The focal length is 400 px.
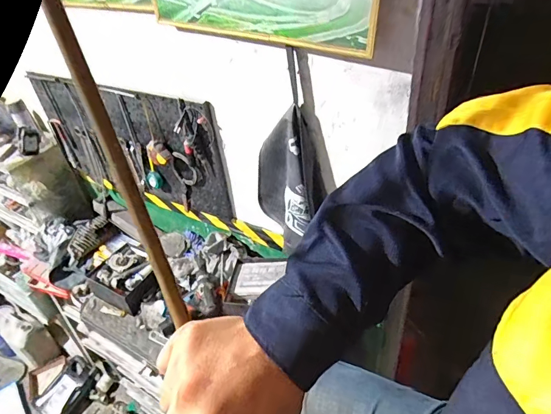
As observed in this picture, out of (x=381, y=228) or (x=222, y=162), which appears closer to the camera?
(x=381, y=228)

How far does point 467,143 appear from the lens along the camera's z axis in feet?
0.953

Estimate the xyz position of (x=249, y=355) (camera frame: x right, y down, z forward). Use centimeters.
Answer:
(-1.9, 10.4, 28.1)

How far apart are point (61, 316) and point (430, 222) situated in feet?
6.965

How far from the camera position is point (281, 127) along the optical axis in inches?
40.28

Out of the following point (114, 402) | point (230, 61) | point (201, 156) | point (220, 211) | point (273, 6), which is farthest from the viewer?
point (114, 402)

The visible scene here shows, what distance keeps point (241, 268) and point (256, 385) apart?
42.79 inches

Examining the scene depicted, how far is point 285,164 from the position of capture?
1066 millimetres

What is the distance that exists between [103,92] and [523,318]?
1473 millimetres

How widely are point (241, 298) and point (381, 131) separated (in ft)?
2.187

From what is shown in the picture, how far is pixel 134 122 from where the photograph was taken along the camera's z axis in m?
1.377

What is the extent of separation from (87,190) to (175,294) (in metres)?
1.761

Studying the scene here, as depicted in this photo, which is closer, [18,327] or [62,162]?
[62,162]

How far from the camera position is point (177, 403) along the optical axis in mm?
267

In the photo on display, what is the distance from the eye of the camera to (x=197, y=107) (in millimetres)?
1167

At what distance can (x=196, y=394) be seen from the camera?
263 mm

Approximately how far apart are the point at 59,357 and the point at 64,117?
1.525 meters

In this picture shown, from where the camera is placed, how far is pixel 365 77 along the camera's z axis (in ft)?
2.821

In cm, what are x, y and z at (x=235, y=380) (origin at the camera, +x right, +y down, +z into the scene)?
(-2.7, 11.6, 26.9)

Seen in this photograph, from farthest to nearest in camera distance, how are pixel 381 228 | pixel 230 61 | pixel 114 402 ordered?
pixel 114 402 > pixel 230 61 > pixel 381 228

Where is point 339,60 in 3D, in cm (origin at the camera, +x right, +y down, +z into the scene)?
(13.6, -31.3, 85.7)

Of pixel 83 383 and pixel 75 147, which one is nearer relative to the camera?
pixel 75 147

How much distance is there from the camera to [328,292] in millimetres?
296
